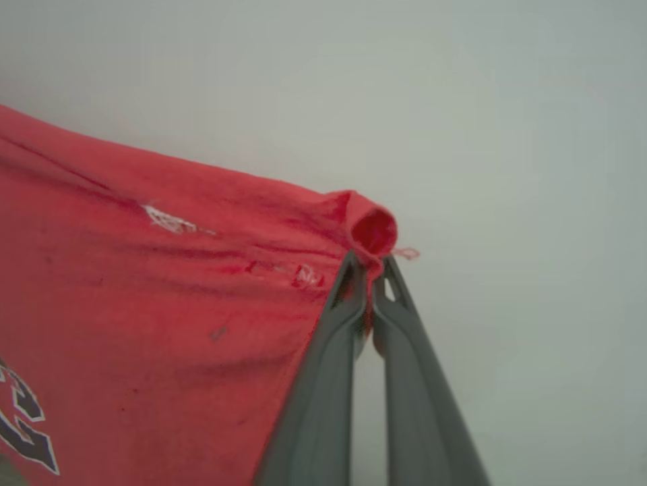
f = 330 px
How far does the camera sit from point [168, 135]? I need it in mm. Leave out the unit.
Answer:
249
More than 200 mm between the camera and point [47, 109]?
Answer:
Yes.
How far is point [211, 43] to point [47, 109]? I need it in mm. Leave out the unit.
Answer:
142
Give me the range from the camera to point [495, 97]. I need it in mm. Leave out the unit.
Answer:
197
